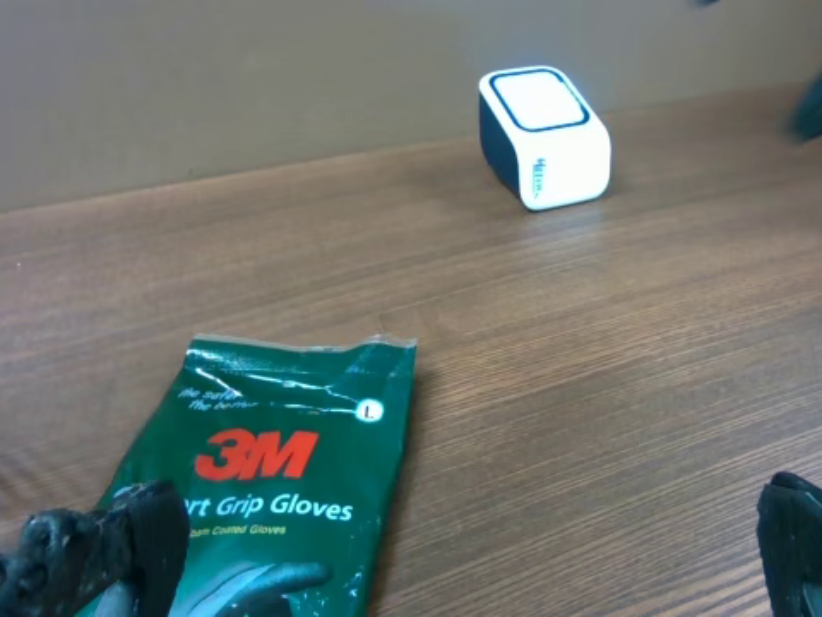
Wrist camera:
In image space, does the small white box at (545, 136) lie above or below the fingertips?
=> above
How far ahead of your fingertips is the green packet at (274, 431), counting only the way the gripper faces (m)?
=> approximately 0.153 m
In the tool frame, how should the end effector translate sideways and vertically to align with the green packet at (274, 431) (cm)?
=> 10.1 cm to the left / 10.6 cm down
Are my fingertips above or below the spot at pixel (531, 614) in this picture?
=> above
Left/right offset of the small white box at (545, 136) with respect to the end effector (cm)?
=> 5.6 cm to the right
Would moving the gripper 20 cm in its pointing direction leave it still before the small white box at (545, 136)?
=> yes
